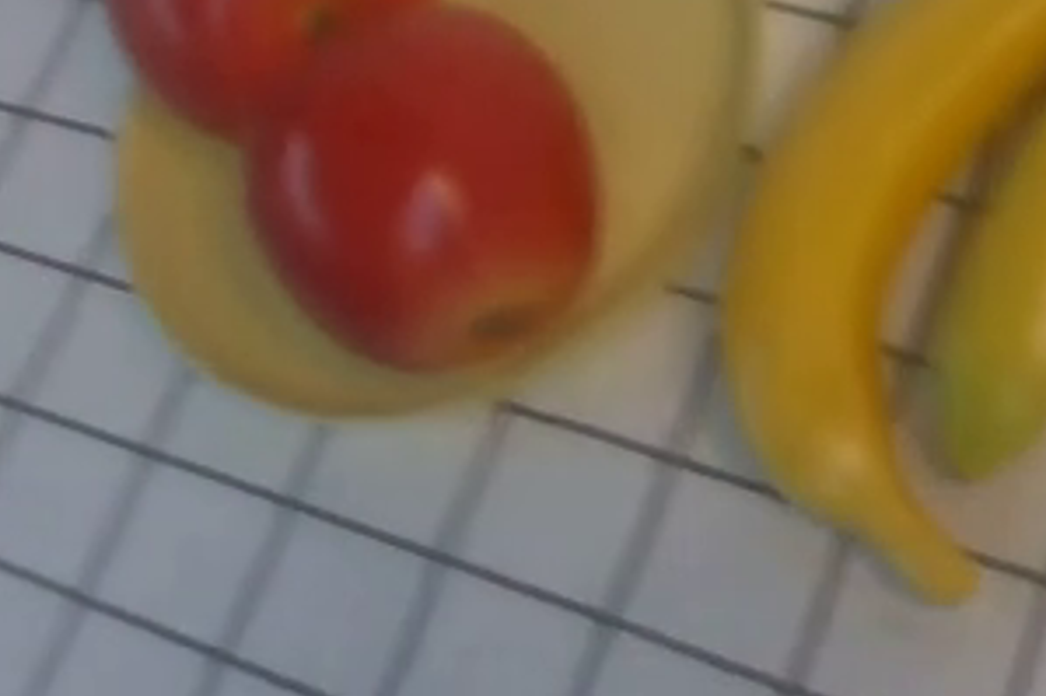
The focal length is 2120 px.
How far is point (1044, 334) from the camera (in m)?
0.44
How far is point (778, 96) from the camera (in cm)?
52.9
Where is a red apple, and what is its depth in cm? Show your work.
Location: (421, 176)
Edges: (350, 35), (506, 348)
Span in pixels = sqrt((506 - 350)^2 + (348 - 35)^2) = 350 px
Actual span: about 8.2 cm
Distance = focal length * actual span / span in pixels = 2120 * 8.2 / 350 = 49.7 cm
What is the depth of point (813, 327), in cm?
45.3
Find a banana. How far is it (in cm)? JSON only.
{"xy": [921, 82], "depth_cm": 45.9}
